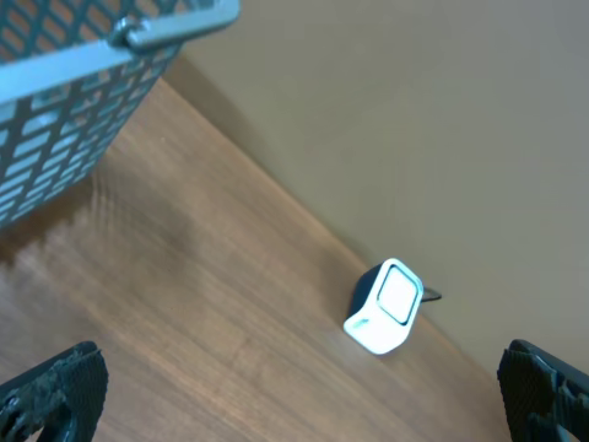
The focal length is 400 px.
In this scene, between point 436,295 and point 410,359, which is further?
point 436,295

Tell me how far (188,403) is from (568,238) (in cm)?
58.1

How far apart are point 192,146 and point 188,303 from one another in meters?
0.253

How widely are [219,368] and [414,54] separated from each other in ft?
1.508

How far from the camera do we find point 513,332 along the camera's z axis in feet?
2.391

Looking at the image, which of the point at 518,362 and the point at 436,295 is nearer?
the point at 518,362

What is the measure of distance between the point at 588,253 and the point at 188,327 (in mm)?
595

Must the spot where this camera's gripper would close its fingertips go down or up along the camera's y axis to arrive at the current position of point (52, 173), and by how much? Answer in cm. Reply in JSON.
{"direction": "up", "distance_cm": 7.2}

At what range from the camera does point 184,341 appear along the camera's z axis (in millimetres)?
441

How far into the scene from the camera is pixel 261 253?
0.582 meters

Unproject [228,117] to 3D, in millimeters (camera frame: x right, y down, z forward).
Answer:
(-108, -171, 660)

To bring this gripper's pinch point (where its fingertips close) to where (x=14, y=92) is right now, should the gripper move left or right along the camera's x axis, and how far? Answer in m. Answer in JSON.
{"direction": "left", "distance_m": 0.116}

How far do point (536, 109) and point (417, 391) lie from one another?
1.483ft

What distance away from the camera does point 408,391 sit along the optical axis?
617mm

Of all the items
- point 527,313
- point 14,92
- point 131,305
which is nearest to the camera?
point 14,92

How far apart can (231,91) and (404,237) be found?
0.376 m

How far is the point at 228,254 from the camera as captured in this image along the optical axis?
0.544 metres

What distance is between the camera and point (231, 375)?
0.454 meters

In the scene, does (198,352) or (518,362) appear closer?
(518,362)

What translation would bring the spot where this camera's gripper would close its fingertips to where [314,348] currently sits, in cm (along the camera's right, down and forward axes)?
(2.6, 14.2, 45.5)

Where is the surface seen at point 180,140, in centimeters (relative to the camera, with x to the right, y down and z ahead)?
(-17.0, -12.0, 60.0)

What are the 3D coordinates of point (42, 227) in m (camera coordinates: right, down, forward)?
(-0.258, 0.007, 0.412)

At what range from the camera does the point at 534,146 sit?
53.4 cm

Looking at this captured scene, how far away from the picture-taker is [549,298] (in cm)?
66.4

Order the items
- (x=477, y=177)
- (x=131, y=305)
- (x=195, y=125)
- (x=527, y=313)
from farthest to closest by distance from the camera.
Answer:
(x=527, y=313) > (x=195, y=125) > (x=477, y=177) > (x=131, y=305)

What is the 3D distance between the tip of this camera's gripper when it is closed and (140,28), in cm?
18.5

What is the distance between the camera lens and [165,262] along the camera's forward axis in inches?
18.81
